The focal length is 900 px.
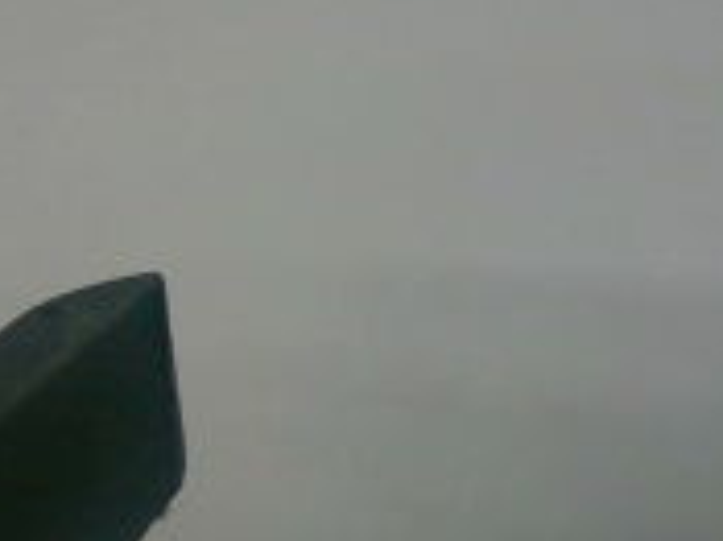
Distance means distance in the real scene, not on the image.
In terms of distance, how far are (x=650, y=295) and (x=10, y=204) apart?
15.4 cm

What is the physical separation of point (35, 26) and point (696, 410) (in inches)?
8.34

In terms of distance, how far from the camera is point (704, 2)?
200 millimetres

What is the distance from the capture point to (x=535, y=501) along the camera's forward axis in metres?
0.152

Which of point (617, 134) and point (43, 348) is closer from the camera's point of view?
point (43, 348)

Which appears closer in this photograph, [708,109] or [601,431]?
[601,431]

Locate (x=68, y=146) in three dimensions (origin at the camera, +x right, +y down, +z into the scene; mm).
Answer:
(-70, -31, 237)

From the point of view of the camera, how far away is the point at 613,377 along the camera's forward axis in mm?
159

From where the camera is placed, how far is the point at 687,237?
169 mm

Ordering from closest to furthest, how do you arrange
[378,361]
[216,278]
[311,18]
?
1. [378,361]
2. [216,278]
3. [311,18]

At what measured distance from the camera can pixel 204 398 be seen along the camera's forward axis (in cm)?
18.5

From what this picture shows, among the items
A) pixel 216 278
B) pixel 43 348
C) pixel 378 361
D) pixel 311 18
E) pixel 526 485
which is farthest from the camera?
pixel 311 18

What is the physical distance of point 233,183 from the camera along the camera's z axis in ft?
0.700

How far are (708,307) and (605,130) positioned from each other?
0.049m

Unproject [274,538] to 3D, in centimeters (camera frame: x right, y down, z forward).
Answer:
(-1.4, 4.7, 16.4)

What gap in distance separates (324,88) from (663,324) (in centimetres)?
10.4

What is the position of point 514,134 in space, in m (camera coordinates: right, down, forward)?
(0.034, -0.030, 0.196)

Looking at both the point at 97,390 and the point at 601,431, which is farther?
the point at 601,431

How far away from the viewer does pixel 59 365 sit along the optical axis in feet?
0.249

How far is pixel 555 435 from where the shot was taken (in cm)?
15.7

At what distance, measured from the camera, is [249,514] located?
6.62 inches

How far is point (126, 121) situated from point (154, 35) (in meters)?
0.031

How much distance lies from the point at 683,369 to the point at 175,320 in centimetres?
10.5
